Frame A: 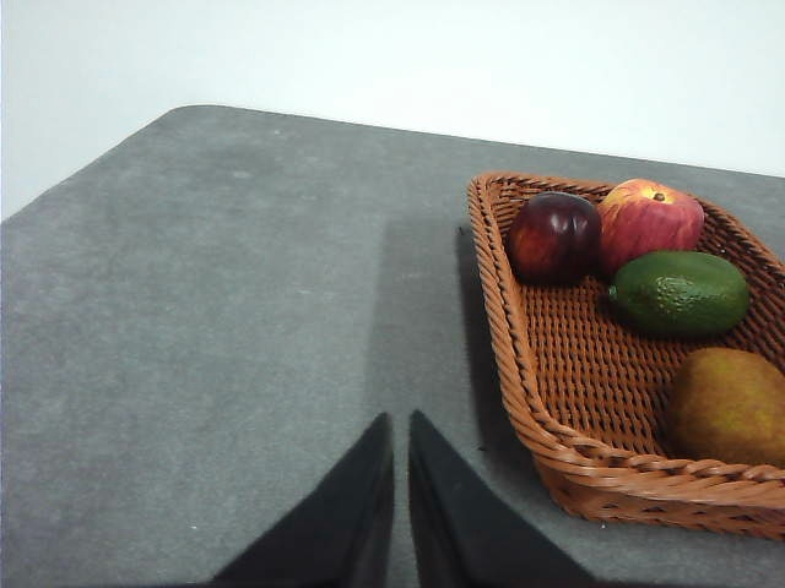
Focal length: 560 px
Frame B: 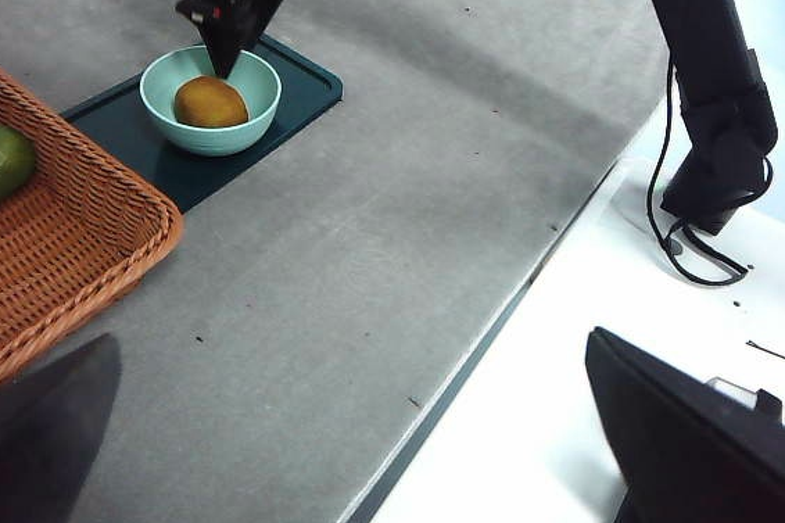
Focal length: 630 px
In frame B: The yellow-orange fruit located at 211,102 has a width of 2.4 inches.
